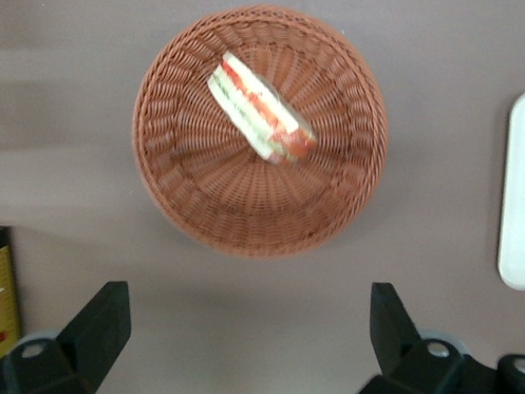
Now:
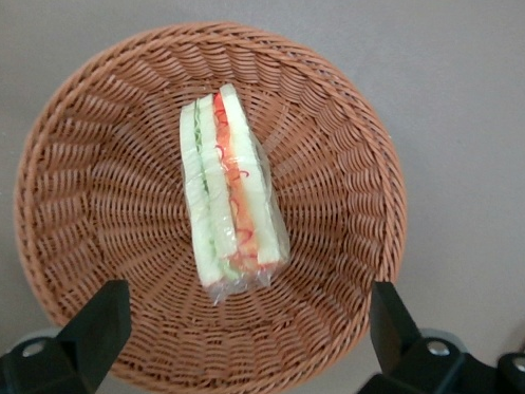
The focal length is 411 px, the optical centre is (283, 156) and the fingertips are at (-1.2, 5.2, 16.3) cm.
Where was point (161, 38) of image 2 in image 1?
[174, 46]
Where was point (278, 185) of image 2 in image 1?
[288, 98]
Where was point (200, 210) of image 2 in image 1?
[245, 124]
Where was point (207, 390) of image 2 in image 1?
[273, 249]
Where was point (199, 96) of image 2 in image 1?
[213, 70]
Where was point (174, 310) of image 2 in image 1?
[242, 205]
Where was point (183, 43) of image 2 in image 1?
[188, 42]
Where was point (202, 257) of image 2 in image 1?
[257, 144]
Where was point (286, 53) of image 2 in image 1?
[248, 14]
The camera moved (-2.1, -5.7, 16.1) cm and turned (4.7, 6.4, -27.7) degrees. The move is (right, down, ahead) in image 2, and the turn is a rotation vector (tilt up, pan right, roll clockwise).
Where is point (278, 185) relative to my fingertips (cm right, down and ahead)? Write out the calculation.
Match in image 1: (288, 98)
Lens distortion: small
With the camera's turn undone = (288, 98) rotated by (-4.7, -6.4, 27.7) degrees = (262, 129)
Shift in y = 129 − 185 = -56 px
Pixels from centre = 129 − 156 = -27 px
Depth = (focal length × move down − pixels from centre × move ahead) / shift = (411 × (-5.7) − (-27) × 16.1) / (-56) = (-2342.7 − (-434.7)) / (-56) = -1908 / (-56) = 34.1 cm
Right of the camera = (x − centre x) × depth / focal length = (278 − 283) × 34.1 / 411 = -0.4 cm
Down from the camera = (y − centre y) × depth / focal length = (185 − 156) × 34.1 / 411 = 2.4 cm
From the fingertips = (right, down, depth) − fingertips = (-0.4, 2.4, 34.1) − (-1.2, 5.2, 16.3) = (0.8, -2.8, 17.8) cm
Between the fingers? no
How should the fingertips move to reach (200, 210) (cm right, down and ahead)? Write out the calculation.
Match in image 1: (245, 124)
Lens distortion: small
With the camera's turn undone = (245, 124) rotated by (-4.7, -6.4, 27.7) degrees = (212, 131)
Shift in y = 131 − 210 = -79 px
Pixels from centre = 131 − 156 = -25 px
Depth = (focal length × move down − pixels from centre × move ahead) / shift = (411 × (-5.7) − (-25) × 16.1) / (-79) = (-2342.7 − (-402.5)) / (-79) = -1940.2 / (-79) = 24.6 cm
Right of the camera = (x − centre x) × depth / focal length = (200 − 283) × 24.6 / 411 = -5.0 cm
Down from the camera = (y − centre y) × depth / focal length = (210 − 156) × 24.6 / 411 = 3.2 cm
From the fingertips = (right, down, depth) − fingertips = (-5.0, 3.2, 24.6) − (-1.2, 5.2, 16.3) = (-3.8, -2.0, 8.3) cm
Between the fingers? no
